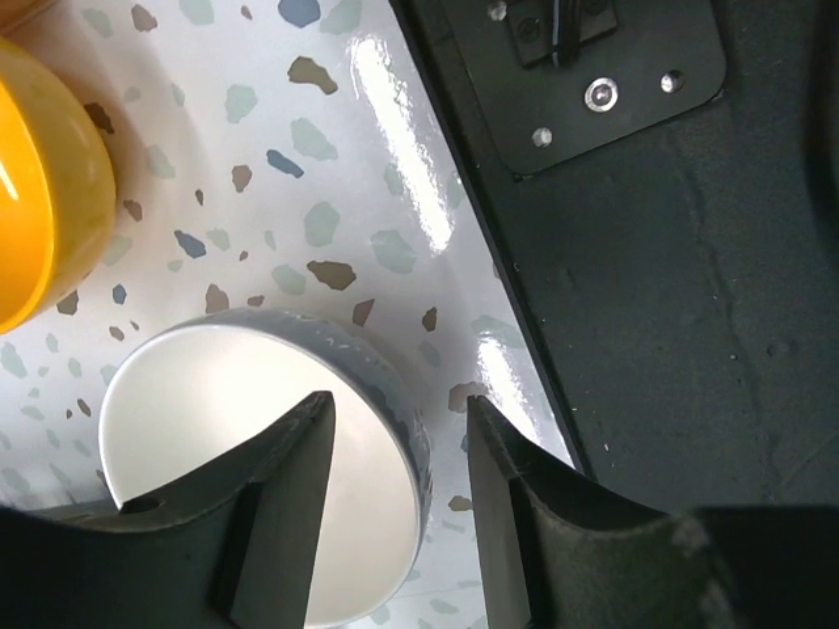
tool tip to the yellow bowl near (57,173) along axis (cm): 5.9
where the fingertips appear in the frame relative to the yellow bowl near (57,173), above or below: below
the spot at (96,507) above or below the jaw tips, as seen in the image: below
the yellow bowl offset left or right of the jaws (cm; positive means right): -10.7
